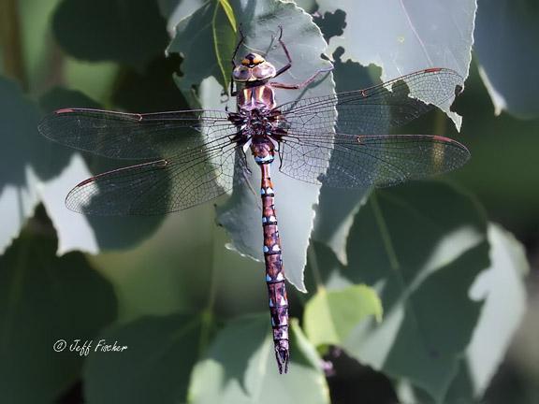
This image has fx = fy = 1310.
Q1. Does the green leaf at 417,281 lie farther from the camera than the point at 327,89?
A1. yep

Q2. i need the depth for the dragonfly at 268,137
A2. about 29.5 cm

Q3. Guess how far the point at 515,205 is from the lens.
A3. about 38.6 cm

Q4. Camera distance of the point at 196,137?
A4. about 28.7 cm

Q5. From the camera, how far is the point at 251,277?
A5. about 36.1 cm

